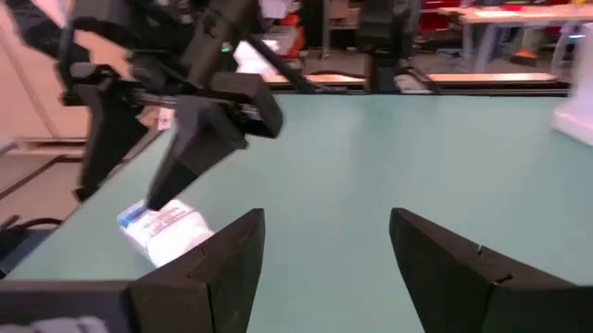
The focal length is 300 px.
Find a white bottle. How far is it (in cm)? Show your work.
Position in the image: (166, 229)
Opposite edges: (135, 244), (191, 207)
Size in the image = sqrt((191 - 135)^2 + (244 - 207)^2) = 67 px
Real size: about 5.1 cm
Distance from the camera = focal length * real size / size in the image = 300 * 5.1 / 67 = 22.8 cm
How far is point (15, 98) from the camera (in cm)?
190.5
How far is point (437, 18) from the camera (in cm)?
325.4
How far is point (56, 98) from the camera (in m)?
1.913
